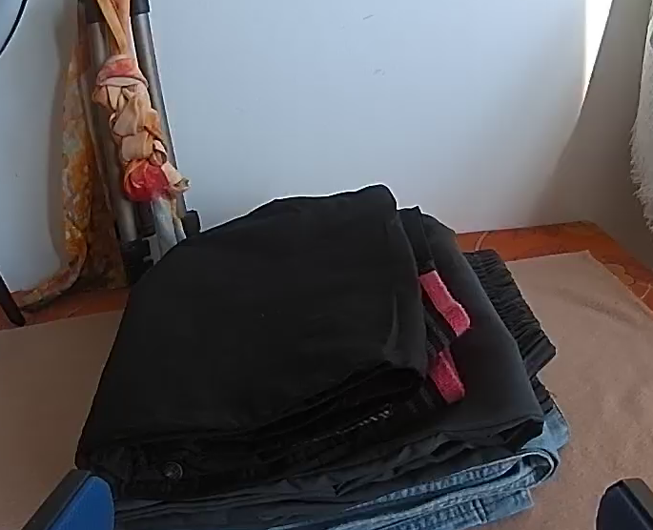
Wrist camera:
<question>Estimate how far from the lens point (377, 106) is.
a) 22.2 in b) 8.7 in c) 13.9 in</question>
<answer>a) 22.2 in</answer>
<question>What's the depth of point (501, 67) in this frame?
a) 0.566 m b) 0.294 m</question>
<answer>a) 0.566 m</answer>
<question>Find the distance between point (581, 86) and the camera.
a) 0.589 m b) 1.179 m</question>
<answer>a) 0.589 m</answer>
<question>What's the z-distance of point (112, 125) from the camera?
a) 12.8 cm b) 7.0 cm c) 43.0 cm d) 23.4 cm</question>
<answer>c) 43.0 cm</answer>
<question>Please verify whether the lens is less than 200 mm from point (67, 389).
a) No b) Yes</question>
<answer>a) No</answer>
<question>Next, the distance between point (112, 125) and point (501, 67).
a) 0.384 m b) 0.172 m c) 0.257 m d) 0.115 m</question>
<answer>a) 0.384 m</answer>
